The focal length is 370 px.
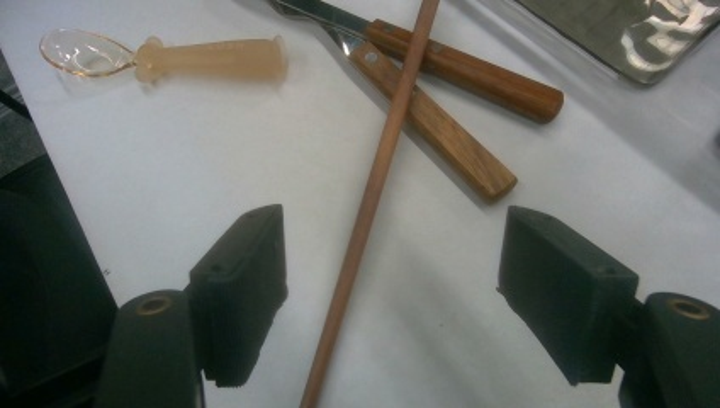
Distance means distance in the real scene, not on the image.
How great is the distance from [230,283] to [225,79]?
0.159 metres

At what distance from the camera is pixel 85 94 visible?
0.199m

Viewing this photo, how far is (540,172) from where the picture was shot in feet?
0.528

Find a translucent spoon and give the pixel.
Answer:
(162, 56)

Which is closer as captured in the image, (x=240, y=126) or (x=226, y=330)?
(x=226, y=330)

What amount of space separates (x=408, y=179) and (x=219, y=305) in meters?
0.113

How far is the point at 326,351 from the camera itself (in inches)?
5.43

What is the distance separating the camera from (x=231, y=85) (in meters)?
0.192

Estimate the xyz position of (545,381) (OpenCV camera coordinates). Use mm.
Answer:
(68, 64, 133)

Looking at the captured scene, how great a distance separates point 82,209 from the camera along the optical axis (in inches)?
6.87

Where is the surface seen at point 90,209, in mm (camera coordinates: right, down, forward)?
(-128, 3, 174)

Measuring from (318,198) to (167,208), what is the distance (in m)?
0.071

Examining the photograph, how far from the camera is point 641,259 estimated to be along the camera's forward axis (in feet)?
0.474

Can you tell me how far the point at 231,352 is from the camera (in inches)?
2.70

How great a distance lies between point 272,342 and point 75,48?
20.6 centimetres

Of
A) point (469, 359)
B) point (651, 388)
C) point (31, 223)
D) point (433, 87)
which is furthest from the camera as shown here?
point (31, 223)

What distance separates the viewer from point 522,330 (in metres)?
0.140

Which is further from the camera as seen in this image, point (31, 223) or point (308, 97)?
point (31, 223)
